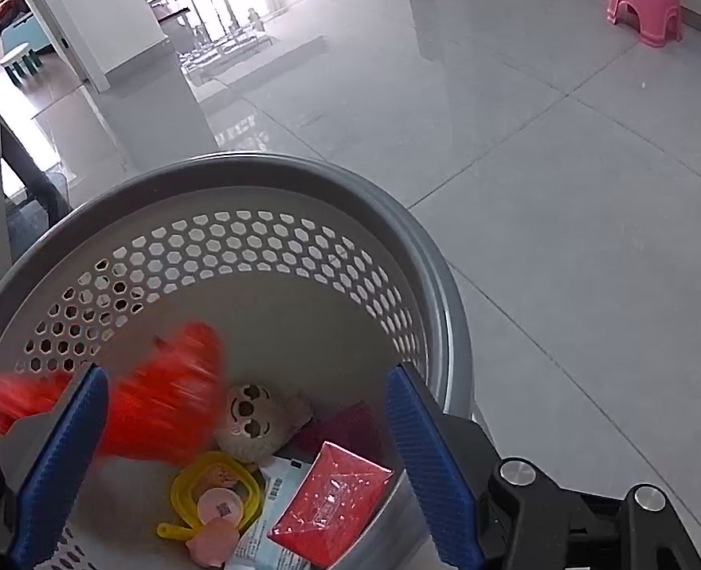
How much more distant from the viewpoint is the spot at x=233, y=547 than the spot at x=452, y=501 in cm?
Roughly 27 cm farther from the camera.
what is distance of the spot at x=45, y=150 to the camera
Give it in cm.
I'd estimate 185 cm.
Based on this photo, what's the distance between the spot at x=233, y=547 and the spot at x=342, y=159 in cm?
Close to 118 cm.
If I'm looking through this camera, how far away is the spot at x=401, y=60 in cm?
About 165 cm.
Next: the spot at x=342, y=159 or the spot at x=431, y=304, which is closer to the camera?
The spot at x=431, y=304.
Measure the spot at x=431, y=304 to the spot at x=452, y=501, straight line. Give it in cm.
11 cm or so.
